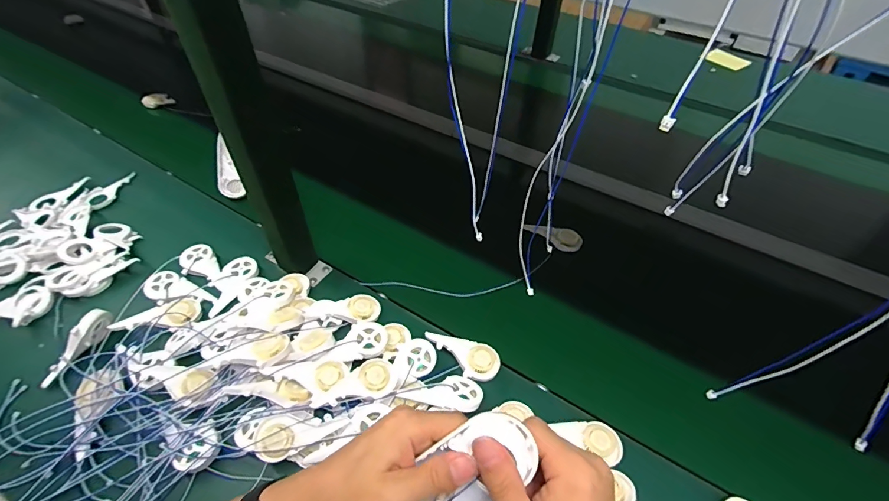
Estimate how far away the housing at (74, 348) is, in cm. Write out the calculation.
Endpoints: (112, 313), (40, 386)
Physical size ~ 11.7 cm
Size in the image = sqrt((112 - 40)**2 + (386 - 313)**2) = 103 px
Focal length ~ 400 px
Distance = focal length * physical size / size in the image = 400 * 11.7 / 103 = 45.4 cm
